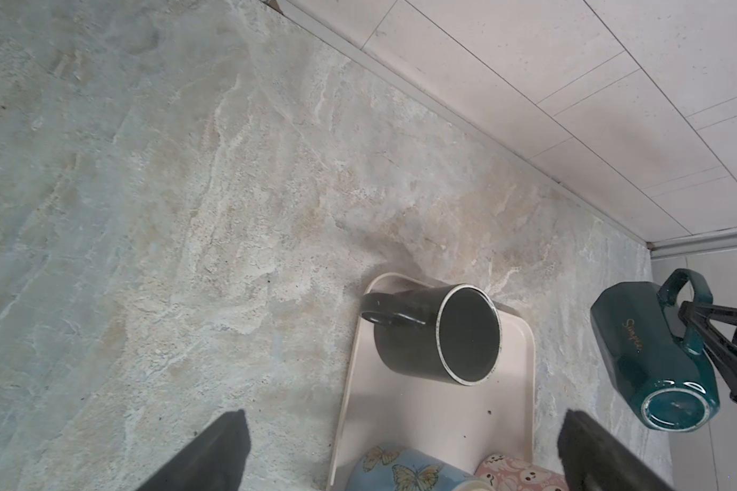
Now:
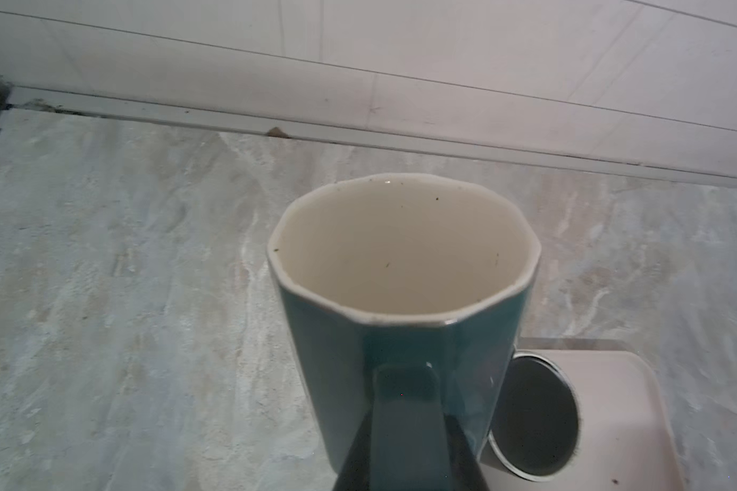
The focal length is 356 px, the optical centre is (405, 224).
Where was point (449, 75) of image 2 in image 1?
[460, 33]
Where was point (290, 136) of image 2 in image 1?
[287, 17]
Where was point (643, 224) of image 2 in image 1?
[552, 228]
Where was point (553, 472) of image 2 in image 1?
[475, 380]
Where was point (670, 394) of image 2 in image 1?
[538, 358]
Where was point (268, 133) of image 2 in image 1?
[266, 1]
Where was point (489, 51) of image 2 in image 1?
[503, 28]
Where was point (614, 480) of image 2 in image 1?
[489, 411]
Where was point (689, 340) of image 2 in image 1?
[559, 324]
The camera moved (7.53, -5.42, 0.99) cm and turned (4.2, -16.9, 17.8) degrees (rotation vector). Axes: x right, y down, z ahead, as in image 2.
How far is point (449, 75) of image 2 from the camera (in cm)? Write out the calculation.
Same point in image 1: (460, 33)
Lens distortion: small, but non-square pixels can throw off triangulation
Depth by eye ~ 39.9 cm
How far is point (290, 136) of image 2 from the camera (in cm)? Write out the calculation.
Same point in image 1: (287, 17)
Lens distortion: small, but non-square pixels can throw off triangulation
Depth by eye ~ 42.9 cm
